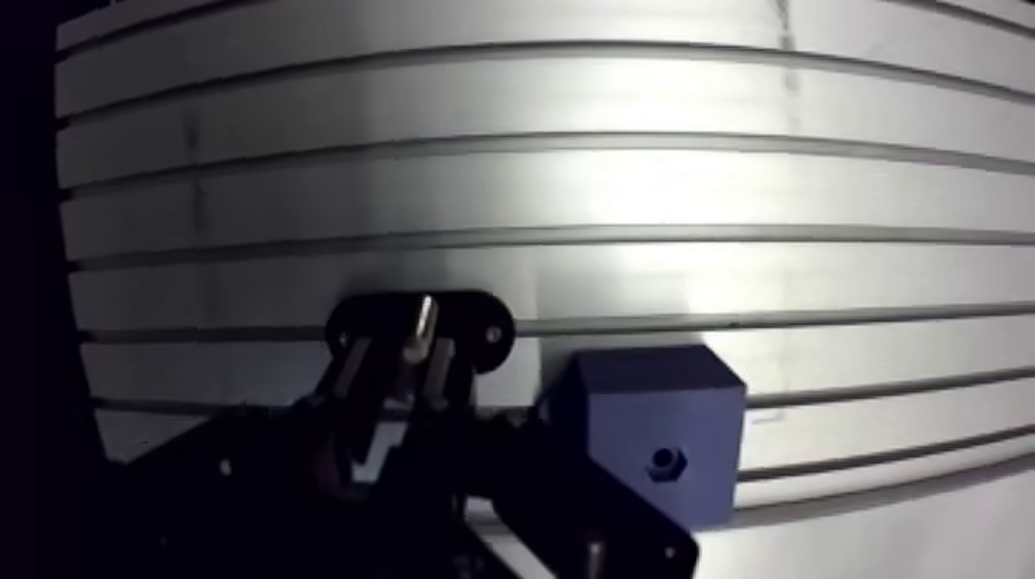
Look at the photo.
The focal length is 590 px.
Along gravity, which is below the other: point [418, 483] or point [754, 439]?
point [754, 439]
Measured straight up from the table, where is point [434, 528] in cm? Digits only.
25.0
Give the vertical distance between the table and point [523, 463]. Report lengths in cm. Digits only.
22.2
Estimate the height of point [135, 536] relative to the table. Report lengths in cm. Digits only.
25.5
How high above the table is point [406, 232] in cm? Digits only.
0.0
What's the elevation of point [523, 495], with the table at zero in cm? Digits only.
22.2
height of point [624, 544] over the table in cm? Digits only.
24.3
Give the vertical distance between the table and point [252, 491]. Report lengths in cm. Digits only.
24.1
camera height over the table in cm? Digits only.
32.4
